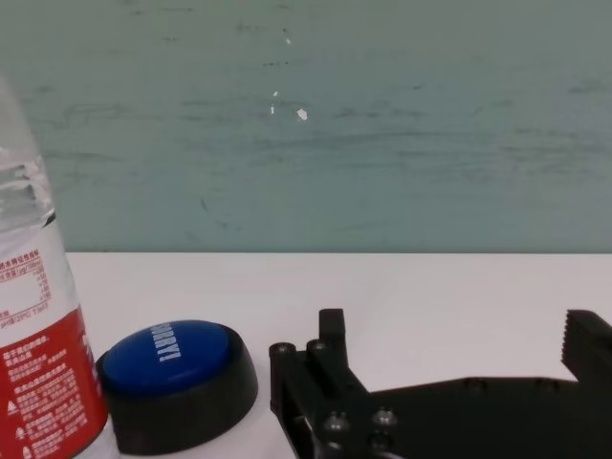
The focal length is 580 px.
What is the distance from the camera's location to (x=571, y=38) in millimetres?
411

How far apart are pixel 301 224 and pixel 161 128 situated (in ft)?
0.50

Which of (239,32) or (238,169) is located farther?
(238,169)

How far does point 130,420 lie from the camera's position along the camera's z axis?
0.896ft

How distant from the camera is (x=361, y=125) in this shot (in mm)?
473

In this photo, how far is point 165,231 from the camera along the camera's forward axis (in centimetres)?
56.1

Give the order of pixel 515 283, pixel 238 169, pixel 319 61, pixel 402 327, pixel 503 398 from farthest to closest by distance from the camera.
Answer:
1. pixel 238 169
2. pixel 319 61
3. pixel 515 283
4. pixel 402 327
5. pixel 503 398

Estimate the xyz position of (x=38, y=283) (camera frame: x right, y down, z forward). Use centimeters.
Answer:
(-9.8, 1.6, 20.8)

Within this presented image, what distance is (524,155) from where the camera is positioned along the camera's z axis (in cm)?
44.7

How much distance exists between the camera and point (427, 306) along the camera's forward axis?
1.310ft

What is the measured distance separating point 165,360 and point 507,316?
216 millimetres

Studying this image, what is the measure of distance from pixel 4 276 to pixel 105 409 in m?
0.08

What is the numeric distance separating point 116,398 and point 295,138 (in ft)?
0.92

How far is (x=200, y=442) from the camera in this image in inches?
11.06

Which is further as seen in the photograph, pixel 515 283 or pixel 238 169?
pixel 238 169

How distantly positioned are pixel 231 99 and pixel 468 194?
21.3 cm

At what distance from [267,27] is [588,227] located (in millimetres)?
298

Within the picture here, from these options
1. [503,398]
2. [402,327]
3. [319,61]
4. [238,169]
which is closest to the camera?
[503,398]

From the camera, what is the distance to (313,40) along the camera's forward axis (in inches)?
18.13

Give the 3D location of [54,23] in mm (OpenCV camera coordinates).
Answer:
(-230, -189, 516)

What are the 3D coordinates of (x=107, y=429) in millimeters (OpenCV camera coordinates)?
(-87, 81, 245)

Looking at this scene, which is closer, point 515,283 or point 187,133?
point 515,283

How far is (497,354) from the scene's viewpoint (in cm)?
33.3
